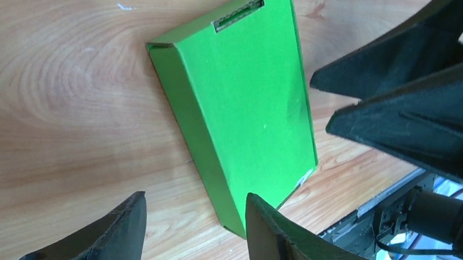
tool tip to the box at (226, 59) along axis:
1.9 inches.
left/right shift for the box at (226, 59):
0.6 inches right.
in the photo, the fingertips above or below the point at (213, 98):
Below.
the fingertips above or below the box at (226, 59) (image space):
Below.
